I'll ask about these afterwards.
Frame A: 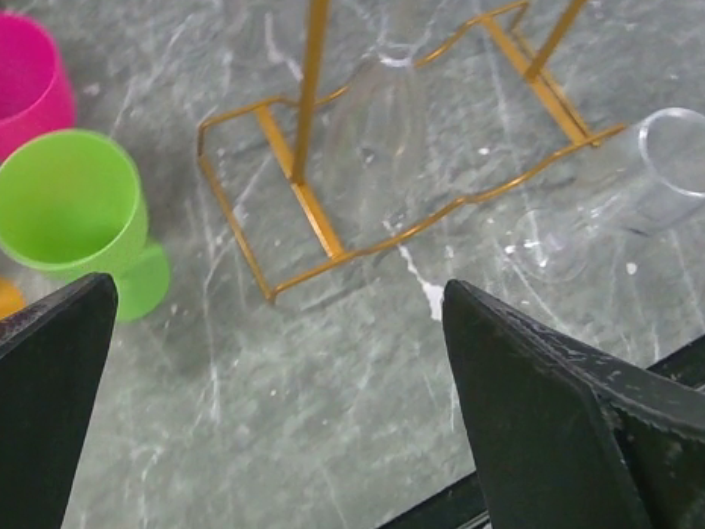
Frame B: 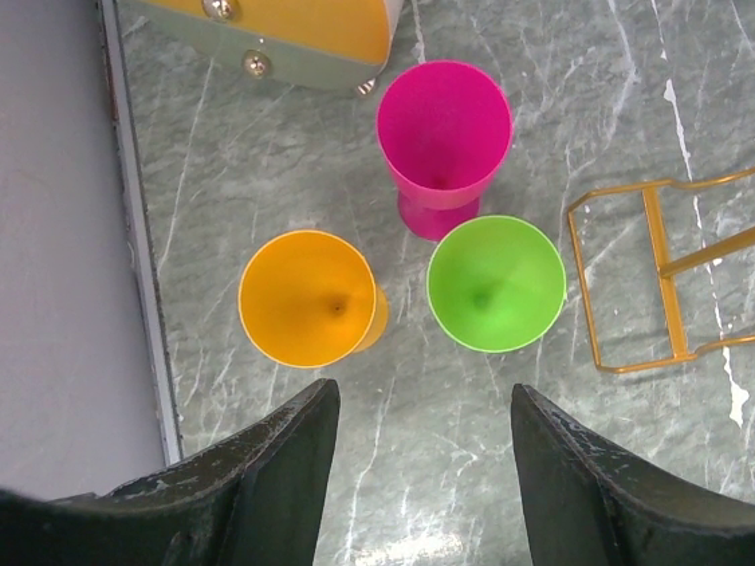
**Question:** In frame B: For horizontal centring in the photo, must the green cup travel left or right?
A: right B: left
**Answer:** B

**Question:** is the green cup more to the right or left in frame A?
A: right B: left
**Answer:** B

